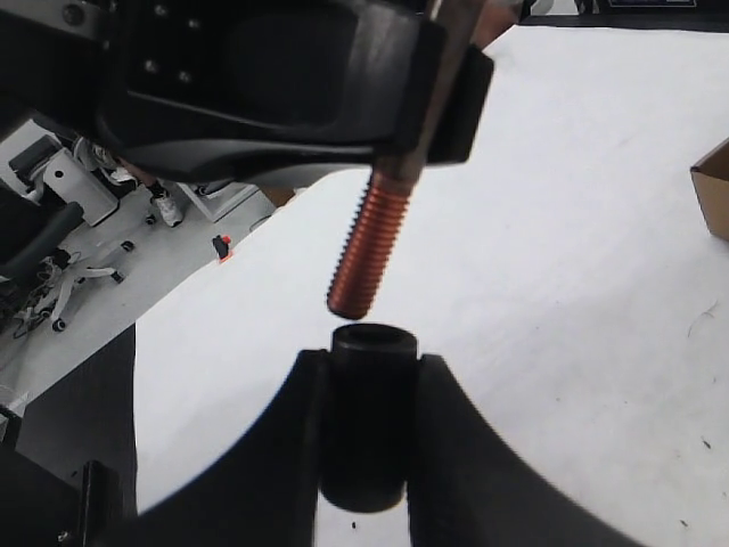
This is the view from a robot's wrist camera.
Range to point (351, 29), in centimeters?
9.8 centimeters.
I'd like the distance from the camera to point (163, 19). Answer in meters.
0.110 meters.
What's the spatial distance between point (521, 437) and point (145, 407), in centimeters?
37.1 centimeters.
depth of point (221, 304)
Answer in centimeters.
59.4 centimeters.
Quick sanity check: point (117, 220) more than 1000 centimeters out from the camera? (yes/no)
No.
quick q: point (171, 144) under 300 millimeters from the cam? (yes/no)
Yes.
